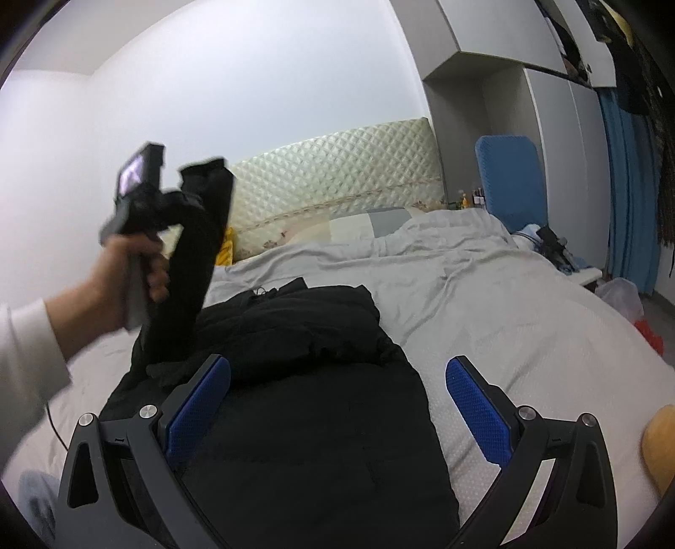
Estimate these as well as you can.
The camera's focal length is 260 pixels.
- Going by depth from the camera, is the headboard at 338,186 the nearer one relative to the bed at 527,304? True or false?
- False.
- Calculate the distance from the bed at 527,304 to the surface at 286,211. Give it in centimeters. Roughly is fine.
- 116 centimeters.
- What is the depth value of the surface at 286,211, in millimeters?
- 1290 millimeters.
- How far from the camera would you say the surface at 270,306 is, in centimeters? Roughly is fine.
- 44 centimeters.
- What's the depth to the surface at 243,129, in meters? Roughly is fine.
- 1.18 meters.
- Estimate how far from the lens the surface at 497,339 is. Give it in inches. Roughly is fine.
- 14 inches.
